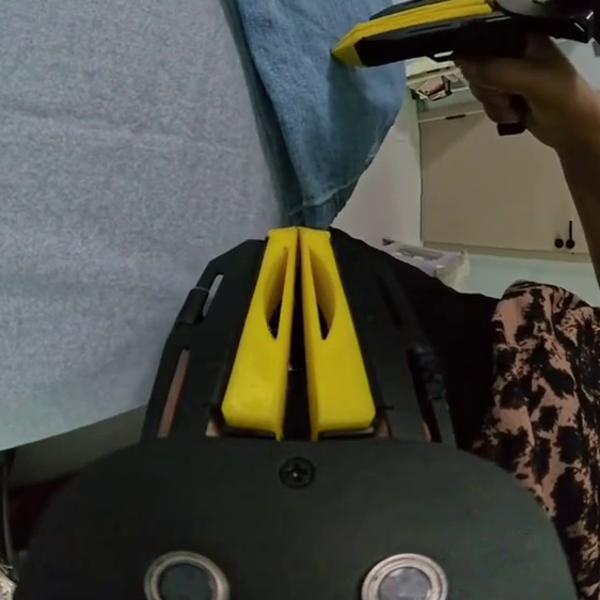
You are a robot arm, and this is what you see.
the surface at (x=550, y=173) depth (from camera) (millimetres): 1266
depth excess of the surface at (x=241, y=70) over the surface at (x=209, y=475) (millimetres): 94
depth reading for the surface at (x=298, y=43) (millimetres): 161
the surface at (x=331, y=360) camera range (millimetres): 77
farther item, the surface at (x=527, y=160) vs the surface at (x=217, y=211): surface at (x=527, y=160)
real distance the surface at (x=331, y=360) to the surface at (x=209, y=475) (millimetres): 40
